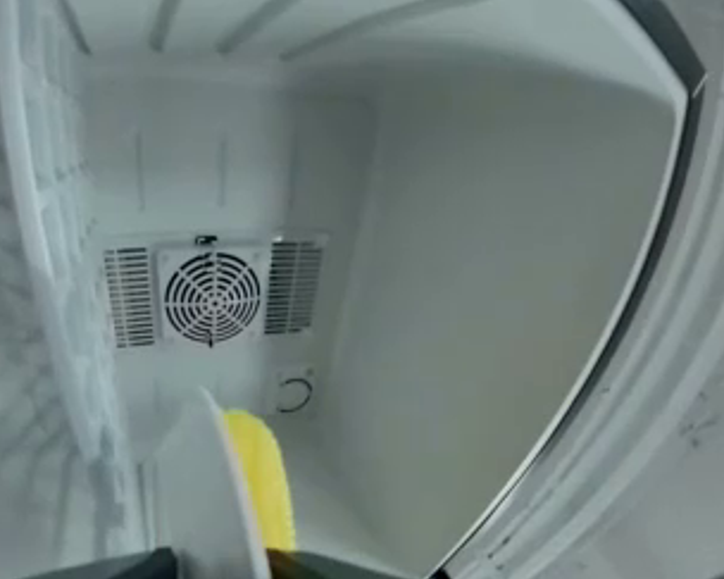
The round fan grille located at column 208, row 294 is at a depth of 26.5 centimetres.
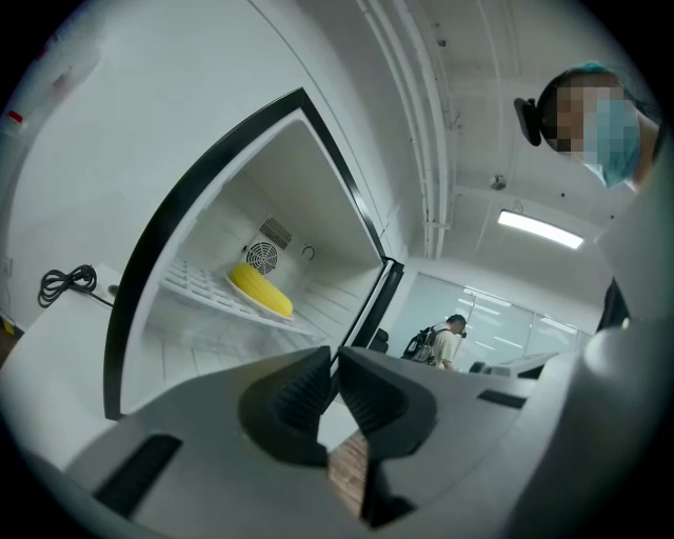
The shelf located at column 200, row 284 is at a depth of 17.9 centimetres.
